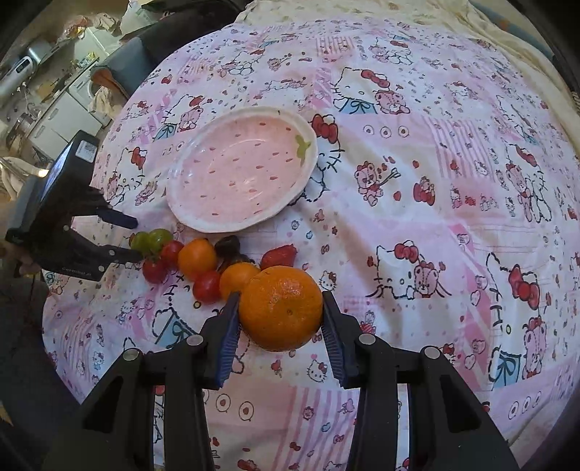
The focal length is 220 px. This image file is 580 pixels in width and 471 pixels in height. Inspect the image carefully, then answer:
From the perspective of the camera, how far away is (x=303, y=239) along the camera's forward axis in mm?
216

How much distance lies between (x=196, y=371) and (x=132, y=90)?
67.0 centimetres

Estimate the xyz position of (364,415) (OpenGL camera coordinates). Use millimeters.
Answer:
(22, -45, -42)

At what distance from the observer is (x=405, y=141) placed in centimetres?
21.2

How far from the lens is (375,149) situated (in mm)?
220

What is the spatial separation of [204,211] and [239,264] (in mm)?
103

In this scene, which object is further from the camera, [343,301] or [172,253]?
[172,253]

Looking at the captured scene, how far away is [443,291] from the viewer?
14.3cm

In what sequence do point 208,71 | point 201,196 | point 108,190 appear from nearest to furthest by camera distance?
point 201,196 < point 108,190 < point 208,71

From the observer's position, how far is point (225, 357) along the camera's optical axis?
0.071 m

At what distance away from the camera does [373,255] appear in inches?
6.78

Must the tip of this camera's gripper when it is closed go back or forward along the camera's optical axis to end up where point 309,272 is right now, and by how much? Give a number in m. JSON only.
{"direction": "forward", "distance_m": 0.076}

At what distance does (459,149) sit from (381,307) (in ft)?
0.677

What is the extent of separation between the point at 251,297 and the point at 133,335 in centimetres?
19.0

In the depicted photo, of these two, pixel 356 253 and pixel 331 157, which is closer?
pixel 356 253

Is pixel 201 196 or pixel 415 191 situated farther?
pixel 201 196

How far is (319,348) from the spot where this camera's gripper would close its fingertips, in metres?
0.072

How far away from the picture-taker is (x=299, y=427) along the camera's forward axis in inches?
5.18

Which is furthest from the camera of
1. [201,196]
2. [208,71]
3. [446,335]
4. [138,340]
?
[208,71]

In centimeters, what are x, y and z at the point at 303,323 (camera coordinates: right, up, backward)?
(1.0, -3.5, -9.1)

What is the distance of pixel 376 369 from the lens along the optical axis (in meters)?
0.057

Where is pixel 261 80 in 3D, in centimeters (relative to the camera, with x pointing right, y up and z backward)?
(-3.6, 29.1, -33.0)

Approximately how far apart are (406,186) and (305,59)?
33.4 cm

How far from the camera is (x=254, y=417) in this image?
14.1 cm

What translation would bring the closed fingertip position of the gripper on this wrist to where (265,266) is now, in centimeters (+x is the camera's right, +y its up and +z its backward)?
(-1.5, 1.4, -6.8)

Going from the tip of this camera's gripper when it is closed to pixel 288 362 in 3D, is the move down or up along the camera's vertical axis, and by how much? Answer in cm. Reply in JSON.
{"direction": "down", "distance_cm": 6.4}

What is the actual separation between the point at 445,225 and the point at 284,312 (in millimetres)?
191
